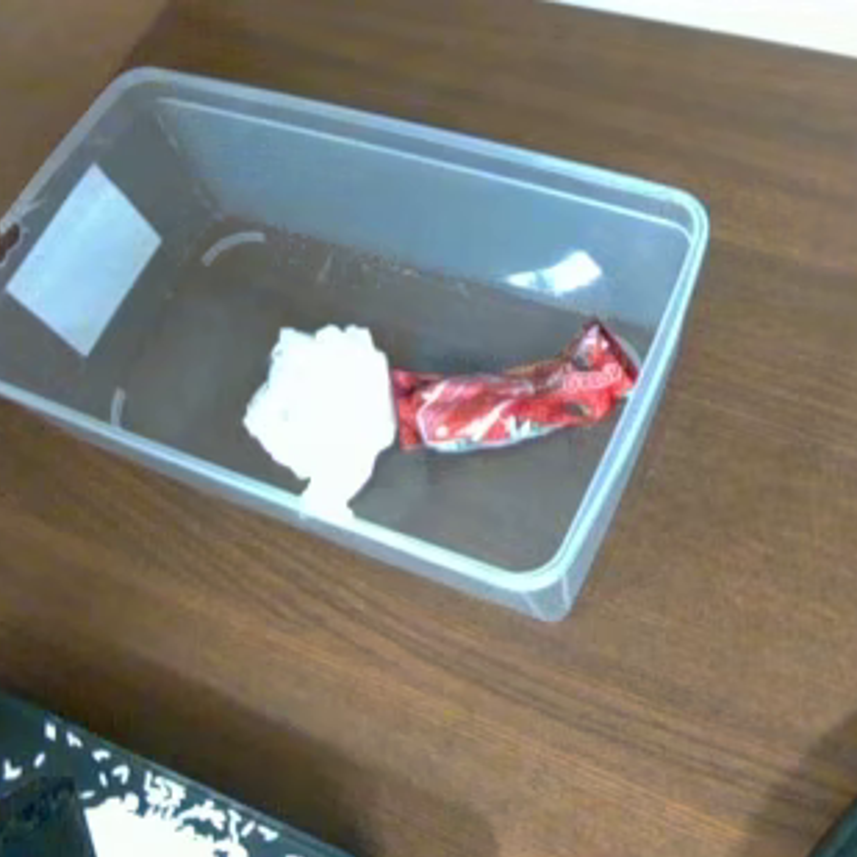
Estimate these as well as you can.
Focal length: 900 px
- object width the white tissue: 0.071 metres.
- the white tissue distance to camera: 0.444 metres.
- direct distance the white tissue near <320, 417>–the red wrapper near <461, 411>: 0.071 metres.
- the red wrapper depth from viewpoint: 0.434 metres.
